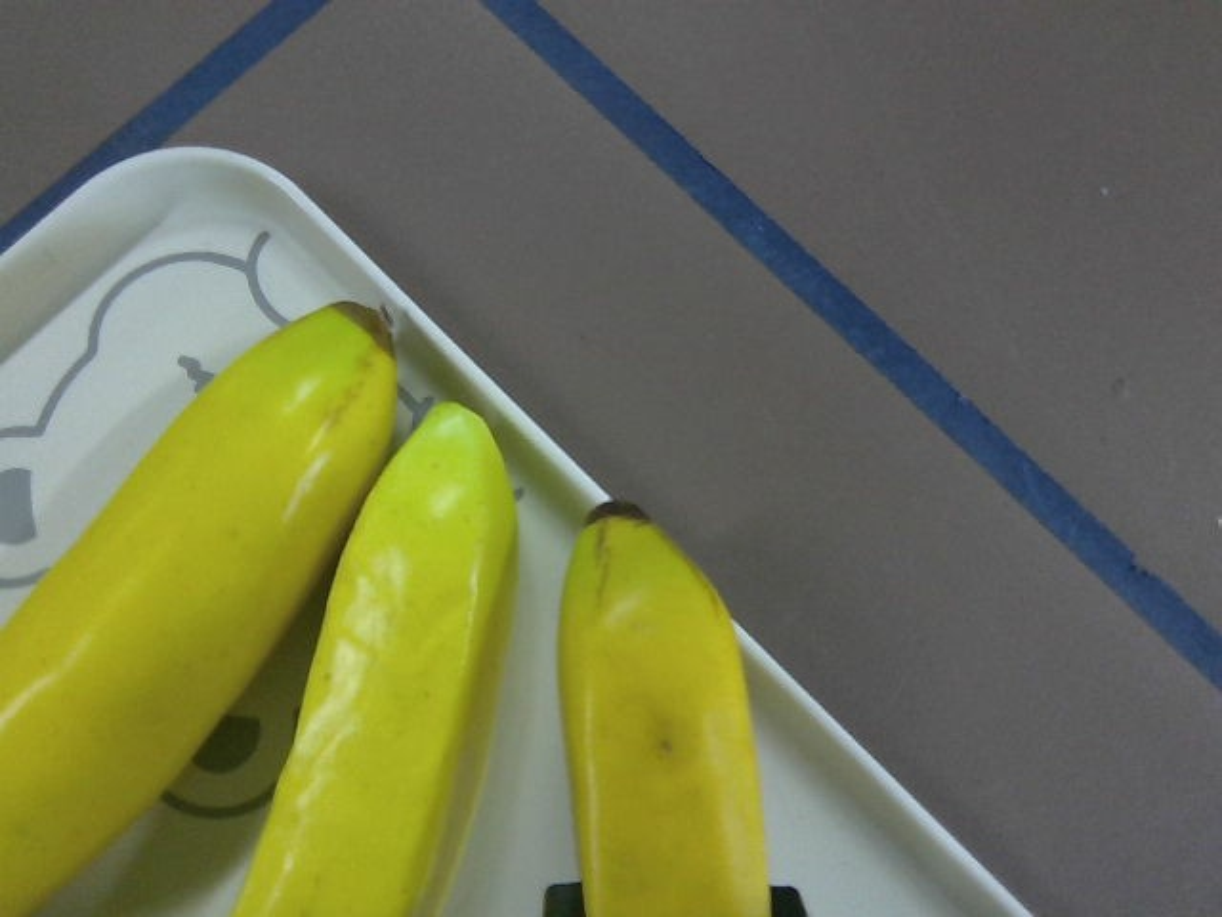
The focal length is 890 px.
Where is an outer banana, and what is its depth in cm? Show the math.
Location: (146, 631)
Edge pixels: (86, 533), (256, 669)
Apparent size = √((256 - 86)² + (669 - 533)²) = 218 px
Actual size ≈ 4.0 cm
Depth = focal length · actual size / apparent size = 890 · 4.0 / 218 = 16.3 cm
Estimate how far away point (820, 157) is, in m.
0.21
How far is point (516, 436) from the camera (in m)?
0.19
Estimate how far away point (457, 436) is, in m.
0.17
